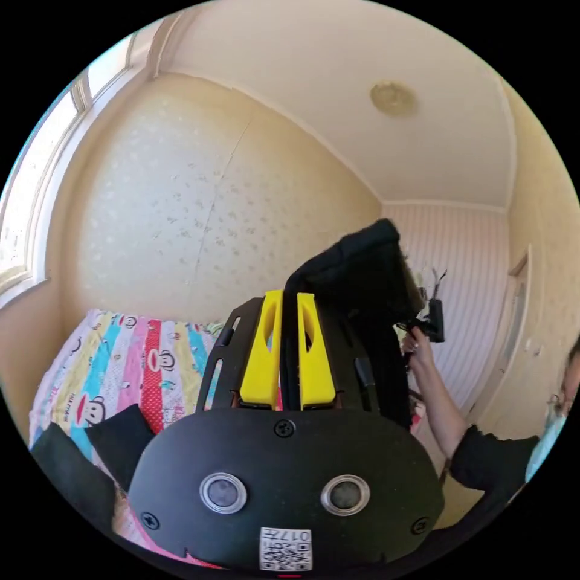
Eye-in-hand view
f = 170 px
The z-distance from the camera to the point at (338,437) is 1.7 inches.
The estimated depth of the point at (275,422) from the camera is 1.9 inches.
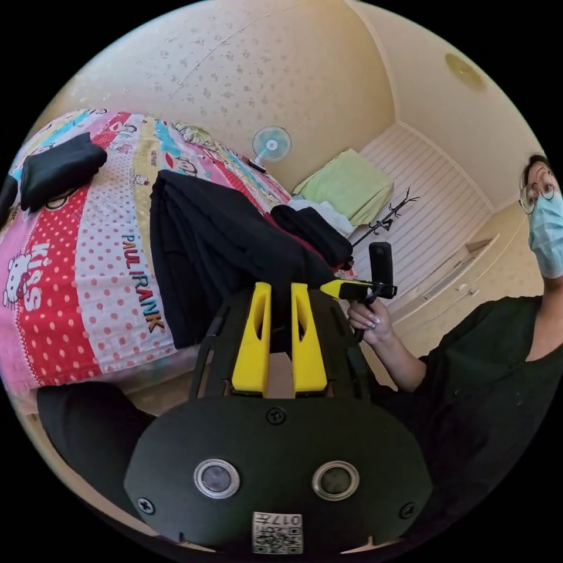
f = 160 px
The z-distance from the camera to the point at (411,246) is 71.6 inches.
The estimated depth of the green cloth at (349,185) from the camera is 74.0 inches.
